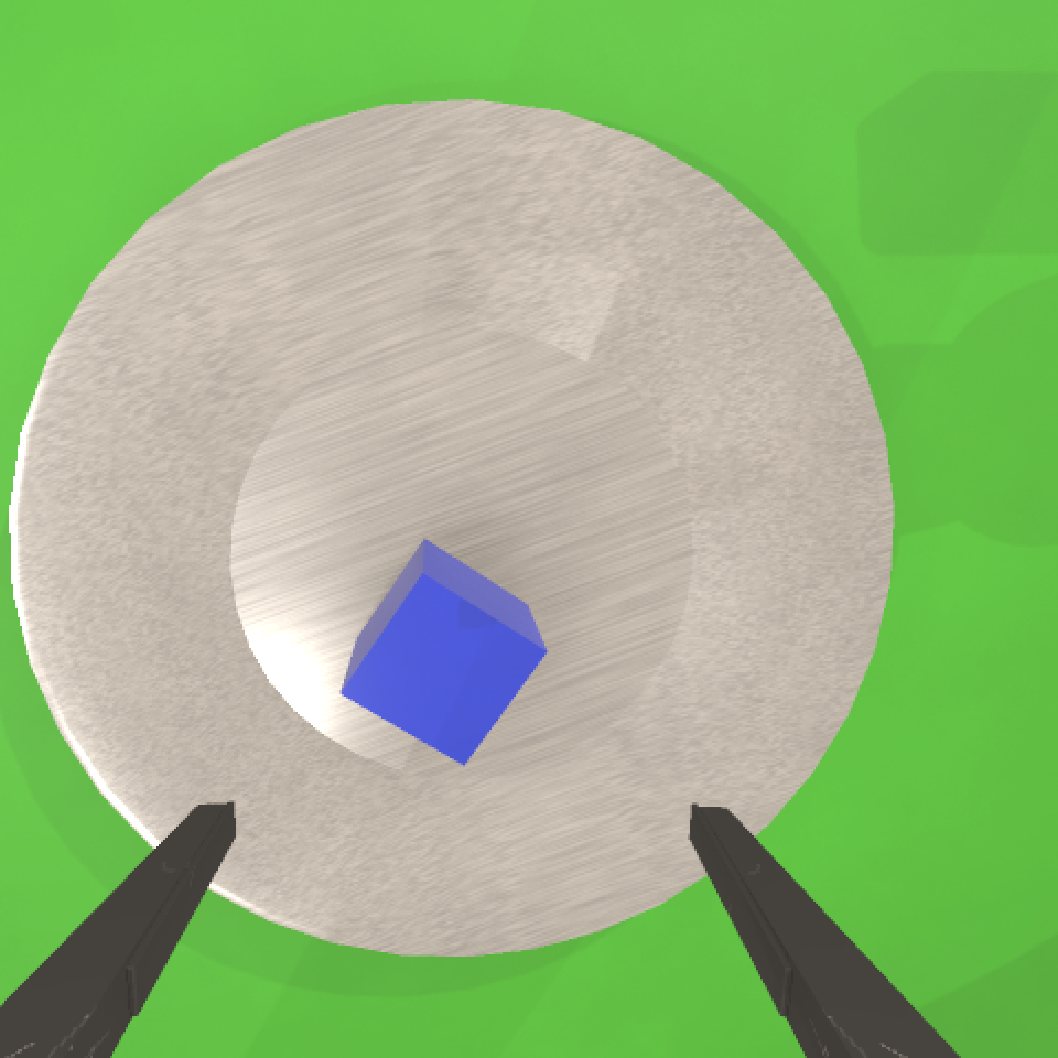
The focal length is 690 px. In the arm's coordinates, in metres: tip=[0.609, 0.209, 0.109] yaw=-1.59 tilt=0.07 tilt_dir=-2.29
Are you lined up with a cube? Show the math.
Cube: at (444, 653)
Going straight down, the gripper lands at: (453, 662)
Error right in the picture ≈ -0.002 m
Error up in the picture ≈ 0.003 m
Picture right, in the arm's axes = (cos(yaw), sin(yaw)) = (cos(-1.59), sin(-1.59)) = (-0.019, -1.000)
Picture up, in the arm's axes = (-sin(yaw), cos(yaw)) = (1.000, -0.019)
Move = error right × picture right + error up × picture up = -0.002 × (-0.019, -1.000) + 0.003 × (1.000, -0.019) = (0.003, 0.002) m
Target = tip + move = (0.609, 0.209) + (0.003, 0.002) = (0.612, 0.211) m
Distance to move = √(0.003² + 0.002²) = 0.004 m
Lined up (within 0.02 m)? 0.004 < 0.02, so yes
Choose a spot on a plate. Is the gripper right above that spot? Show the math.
Plate: at (492, 424)
Going straight down, the gripper lands at: (453, 662)
Error right in the picture ≈ 0.012 m
Error up in the picture ≈ 0.057 m
Picture right, in the arm's axes = (cos(yaw), sin(yaw)) = (cos(-1.59), sin(-1.59)) = (-0.019, -1.000)
Picture up, in the arm's axes = (-sin(yaw), cos(yaw)) = (1.000, -0.019)
Move = error right × picture right + error up × picture up = 0.012 × (-0.019, -1.000) + 0.057 × (1.000, -0.019) = (0.057, -0.013) m
Target = tip + move = (0.609, 0.209) + (0.057, -0.013) = (0.666, 0.196) m
Distance to move = √(0.057² + (-0.013)²) = 0.058 m
Lined up (within 0.02 m)? 0.058 ≥ 0.02, so no
